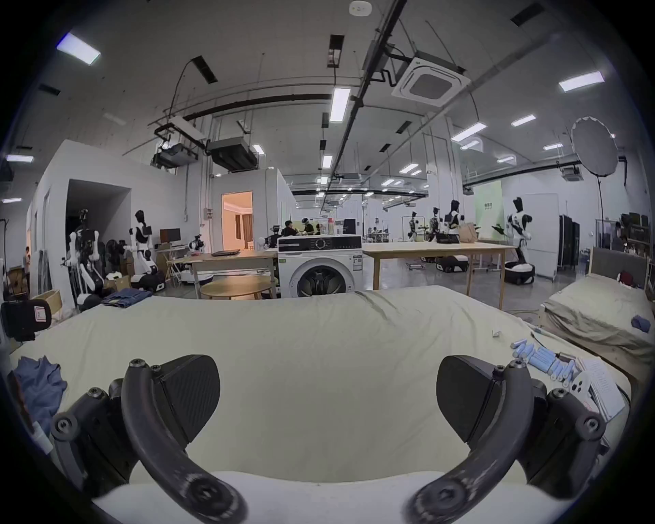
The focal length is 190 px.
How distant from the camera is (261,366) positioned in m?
0.394

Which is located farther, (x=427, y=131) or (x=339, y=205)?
(x=339, y=205)

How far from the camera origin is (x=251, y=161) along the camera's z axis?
5.330 meters

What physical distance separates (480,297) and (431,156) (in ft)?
18.504

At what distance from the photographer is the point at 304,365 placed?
1.328 feet

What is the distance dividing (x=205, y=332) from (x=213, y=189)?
6682 mm

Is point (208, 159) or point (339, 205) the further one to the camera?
point (339, 205)

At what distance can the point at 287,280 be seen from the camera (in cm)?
132.8

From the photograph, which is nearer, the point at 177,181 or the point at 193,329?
the point at 193,329

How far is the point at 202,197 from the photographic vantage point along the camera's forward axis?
5.106 m

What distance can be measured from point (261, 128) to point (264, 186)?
271.2 cm

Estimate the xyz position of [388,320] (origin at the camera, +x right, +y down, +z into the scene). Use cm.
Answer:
(20.3, 19.5, 60.5)

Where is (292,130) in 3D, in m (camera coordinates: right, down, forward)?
(-1.402, -5.290, 6.548)

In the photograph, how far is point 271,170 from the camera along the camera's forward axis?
19.117 feet

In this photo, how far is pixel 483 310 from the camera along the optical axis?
1.919 ft

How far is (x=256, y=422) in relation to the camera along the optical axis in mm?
235

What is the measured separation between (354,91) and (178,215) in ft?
19.950

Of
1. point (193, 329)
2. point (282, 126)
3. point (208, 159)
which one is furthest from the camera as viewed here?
point (282, 126)

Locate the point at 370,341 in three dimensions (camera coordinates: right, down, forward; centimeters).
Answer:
(11.8, 21.7, 49.5)

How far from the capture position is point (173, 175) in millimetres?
4356

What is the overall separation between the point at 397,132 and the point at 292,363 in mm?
9217

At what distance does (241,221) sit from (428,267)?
6188 mm

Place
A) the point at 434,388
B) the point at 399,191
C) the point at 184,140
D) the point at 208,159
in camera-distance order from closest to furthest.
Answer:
the point at 434,388, the point at 184,140, the point at 208,159, the point at 399,191
